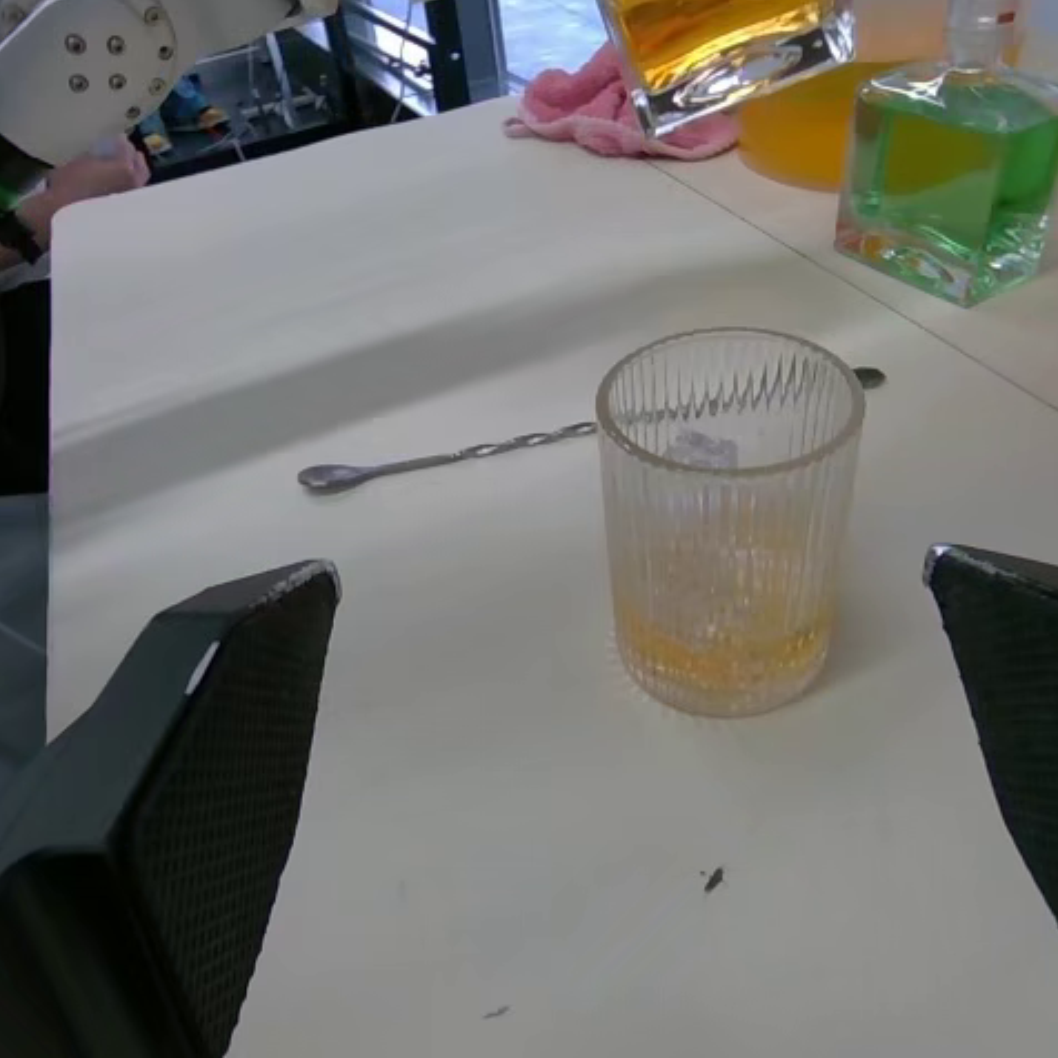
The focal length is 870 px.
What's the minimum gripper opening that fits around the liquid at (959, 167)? 0.098 meters
